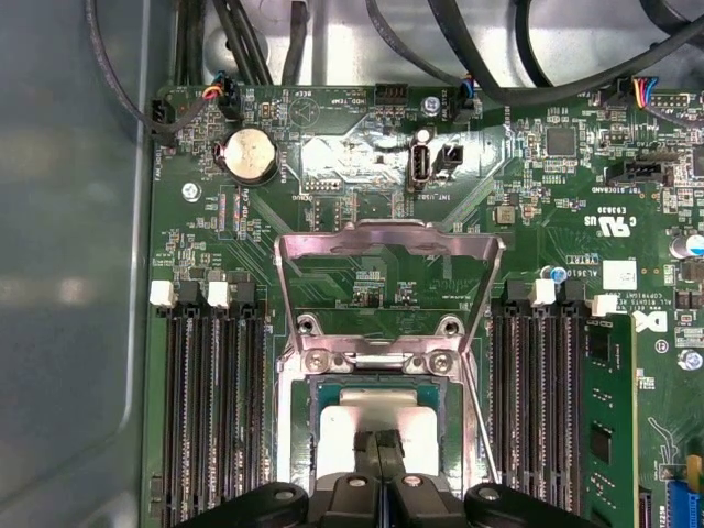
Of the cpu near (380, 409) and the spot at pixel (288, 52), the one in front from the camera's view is the cpu near (380, 409).
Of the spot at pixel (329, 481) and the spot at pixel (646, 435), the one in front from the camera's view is the spot at pixel (329, 481).
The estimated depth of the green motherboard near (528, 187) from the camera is 17.3 cm.
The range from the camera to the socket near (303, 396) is 16.7 cm.
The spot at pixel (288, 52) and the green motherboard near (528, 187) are 11.7 cm apart.
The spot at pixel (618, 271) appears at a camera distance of 17.0 cm.
